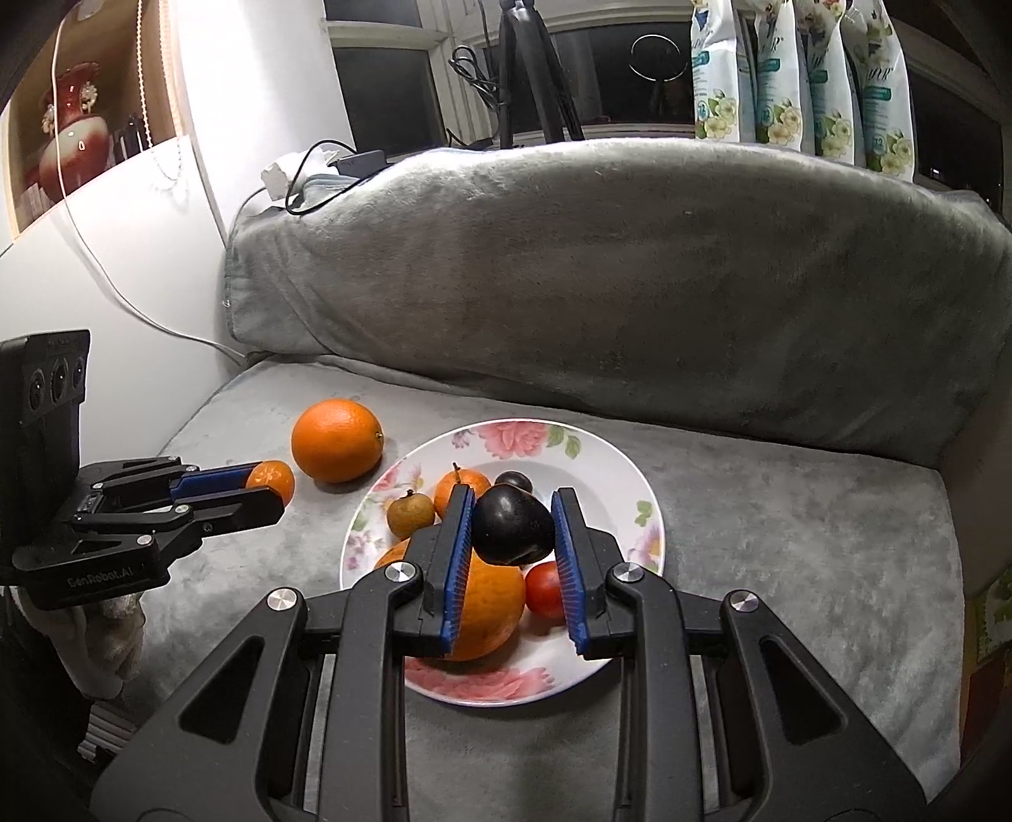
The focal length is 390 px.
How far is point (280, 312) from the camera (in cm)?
45.2
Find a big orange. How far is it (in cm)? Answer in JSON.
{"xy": [484, 607], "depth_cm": 14.1}
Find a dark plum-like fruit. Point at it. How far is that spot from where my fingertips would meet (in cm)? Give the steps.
Where the fingertips would meet: at (511, 506), depth ≈ 12.9 cm
Dark plum-like fruit: at (512, 525), depth ≈ 10.6 cm
Ahead = object depth − fingertip depth = 10.6 − 12.9 = -2.3 cm
Right of the fingertips ≈ 0.0 cm
Down from the fingertips ≈ -0.1 cm
Distance = √(ahead² + right² + down²) = √((-2.3)² + 0.0² + (-0.1)²) = 2.3 cm
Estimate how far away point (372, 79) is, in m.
0.64
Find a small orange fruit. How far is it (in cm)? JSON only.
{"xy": [273, 480], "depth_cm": 15.9}
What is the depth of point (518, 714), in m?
0.14
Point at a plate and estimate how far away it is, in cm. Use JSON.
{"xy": [607, 468], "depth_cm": 22.3}
